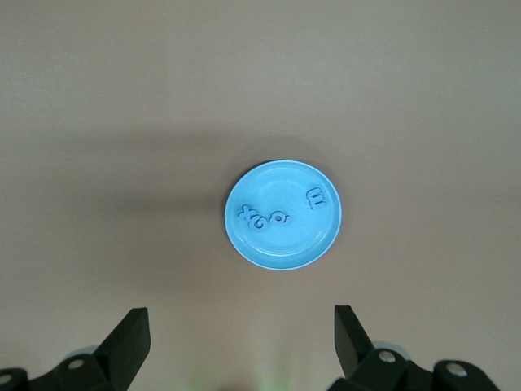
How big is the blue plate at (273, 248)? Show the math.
Real span ≈ 19.8 cm
Edges: (224, 215), (341, 215)
Span in the image = 341 − 224 = 117 px
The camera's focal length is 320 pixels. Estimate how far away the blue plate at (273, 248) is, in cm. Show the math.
Distance = focal length × real span ÷ span in the image = 320 × 19.8 ÷ 117 = 54.2 cm
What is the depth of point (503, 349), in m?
0.658
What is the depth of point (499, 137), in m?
0.528
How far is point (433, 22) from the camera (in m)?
0.475
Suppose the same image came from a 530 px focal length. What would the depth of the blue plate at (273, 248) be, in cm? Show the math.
Distance = focal length × real span ÷ span in the image = 530 × 19.8 ÷ 117 = 89.7 cm
